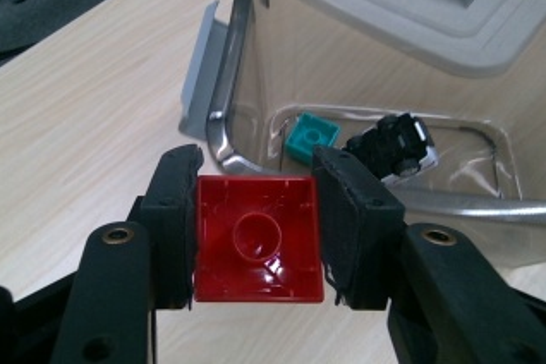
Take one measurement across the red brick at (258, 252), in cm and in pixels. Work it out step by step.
Actual size ≈ 3.2 cm
Edge pixels: (258, 177), (258, 301)
Apparent size = 301 - 177 = 124 px
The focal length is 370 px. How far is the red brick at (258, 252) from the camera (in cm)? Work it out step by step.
Distance from the camera = focal length × actual size / apparent size = 370 × 3.2 / 124 = 9.5 cm
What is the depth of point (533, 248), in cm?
20.4
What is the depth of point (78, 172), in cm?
32.8
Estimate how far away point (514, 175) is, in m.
0.288
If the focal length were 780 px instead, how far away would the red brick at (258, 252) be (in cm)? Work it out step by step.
Distance from the camera = focal length × actual size / apparent size = 780 × 3.2 / 124 = 20.1 cm
